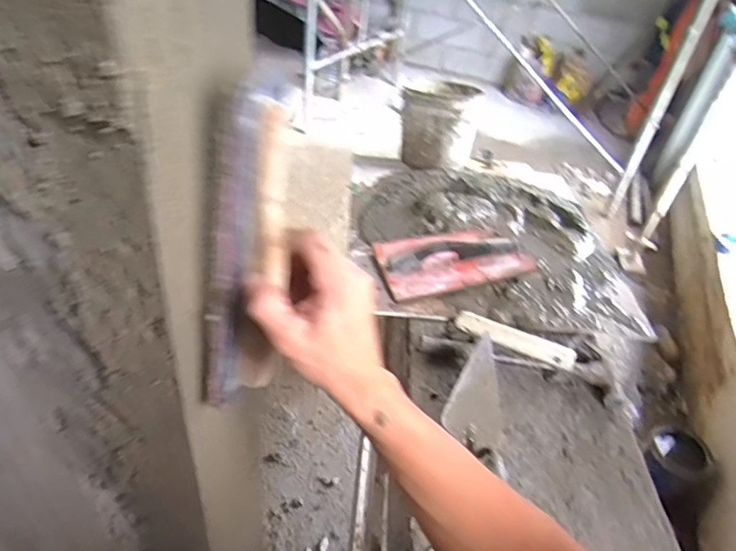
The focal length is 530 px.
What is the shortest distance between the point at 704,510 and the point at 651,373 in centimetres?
57.6

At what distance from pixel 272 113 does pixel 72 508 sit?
0.57 meters

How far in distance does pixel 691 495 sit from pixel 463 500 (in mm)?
1539

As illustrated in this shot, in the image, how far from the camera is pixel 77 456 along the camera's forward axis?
1.735 feet

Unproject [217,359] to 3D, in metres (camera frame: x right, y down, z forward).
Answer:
(-0.110, 0.062, 0.384)

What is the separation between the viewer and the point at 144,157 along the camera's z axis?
27.5 cm

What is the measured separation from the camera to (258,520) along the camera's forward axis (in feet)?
4.51

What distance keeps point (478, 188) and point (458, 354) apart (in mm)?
493

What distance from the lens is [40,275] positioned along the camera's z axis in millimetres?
365

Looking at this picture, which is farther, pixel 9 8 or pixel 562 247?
pixel 562 247

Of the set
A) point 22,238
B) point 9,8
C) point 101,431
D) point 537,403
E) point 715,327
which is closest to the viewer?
point 9,8

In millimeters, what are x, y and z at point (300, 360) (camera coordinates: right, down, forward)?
(-43, 54, 332)

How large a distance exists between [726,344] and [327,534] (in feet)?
4.48

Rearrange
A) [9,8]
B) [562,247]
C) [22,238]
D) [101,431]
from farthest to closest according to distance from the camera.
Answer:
[562,247] > [101,431] > [22,238] > [9,8]

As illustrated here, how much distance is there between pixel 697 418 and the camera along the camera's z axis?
178.2cm

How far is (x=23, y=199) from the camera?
320 mm

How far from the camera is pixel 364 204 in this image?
1.17 m

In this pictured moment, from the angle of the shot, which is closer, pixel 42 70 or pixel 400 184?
pixel 42 70

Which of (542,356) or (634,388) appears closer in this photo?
(542,356)

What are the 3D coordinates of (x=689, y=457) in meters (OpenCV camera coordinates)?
(0.927, 0.526, 1.515)

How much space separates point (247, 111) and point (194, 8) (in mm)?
56

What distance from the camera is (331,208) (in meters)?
2.64

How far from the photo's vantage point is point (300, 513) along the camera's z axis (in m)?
1.43
